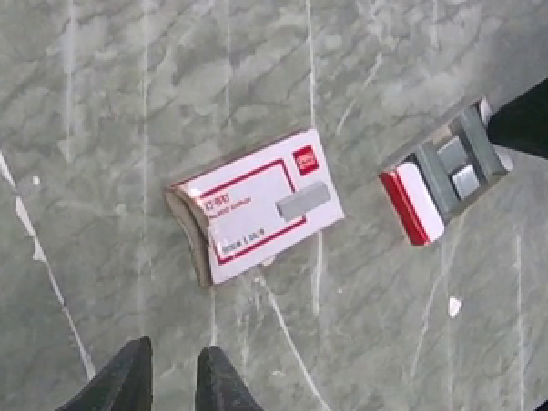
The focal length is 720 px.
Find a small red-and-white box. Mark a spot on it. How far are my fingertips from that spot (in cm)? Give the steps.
Where the fingertips would meet: at (173, 358), depth ≈ 14.9 cm
Small red-and-white box: at (257, 206), depth ≈ 26.8 cm
Ahead = object depth - fingertip depth = 26.8 - 14.9 = 11.9 cm
Right of the fingertips ≈ 2.7 cm
Down from the fingertips ≈ -4.3 cm
Total distance = √(ahead² + right² + down²) = √(11.9² + 2.7² + (-4.3)²) = 12.9 cm
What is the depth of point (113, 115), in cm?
25.4
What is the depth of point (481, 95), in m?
0.346
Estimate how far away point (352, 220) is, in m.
0.305
